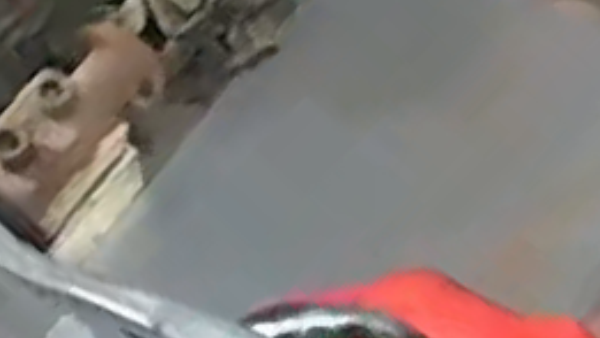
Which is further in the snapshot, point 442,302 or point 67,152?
point 67,152

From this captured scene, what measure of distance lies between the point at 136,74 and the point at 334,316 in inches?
9.65

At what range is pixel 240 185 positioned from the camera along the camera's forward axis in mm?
769

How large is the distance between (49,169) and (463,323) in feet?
0.855

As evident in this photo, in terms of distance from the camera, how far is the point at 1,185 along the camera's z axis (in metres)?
0.563

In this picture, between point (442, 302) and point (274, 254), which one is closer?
point (442, 302)

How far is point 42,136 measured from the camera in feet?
1.870

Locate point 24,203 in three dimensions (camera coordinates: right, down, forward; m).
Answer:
(-0.112, 0.014, 0.565)

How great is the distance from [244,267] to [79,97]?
0.750 ft

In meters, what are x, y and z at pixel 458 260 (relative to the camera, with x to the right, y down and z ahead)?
(0.086, 0.050, 0.751)

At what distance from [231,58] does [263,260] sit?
0.157 meters

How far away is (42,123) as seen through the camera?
0.572 metres

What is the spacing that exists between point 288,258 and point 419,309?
0.420 metres

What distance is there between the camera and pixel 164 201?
784mm

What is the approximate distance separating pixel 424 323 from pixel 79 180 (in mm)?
256

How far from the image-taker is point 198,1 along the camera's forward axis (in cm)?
64.0

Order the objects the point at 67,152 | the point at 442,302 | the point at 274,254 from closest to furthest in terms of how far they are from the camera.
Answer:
1. the point at 442,302
2. the point at 67,152
3. the point at 274,254

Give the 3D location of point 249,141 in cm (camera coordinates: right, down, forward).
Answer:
(-2.7, -1.5, 75.6)

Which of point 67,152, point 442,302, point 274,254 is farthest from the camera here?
point 274,254

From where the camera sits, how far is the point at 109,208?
0.614 meters

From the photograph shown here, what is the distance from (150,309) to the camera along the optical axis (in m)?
0.375

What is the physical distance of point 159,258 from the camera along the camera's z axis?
0.793 m

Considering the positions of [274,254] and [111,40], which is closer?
[111,40]
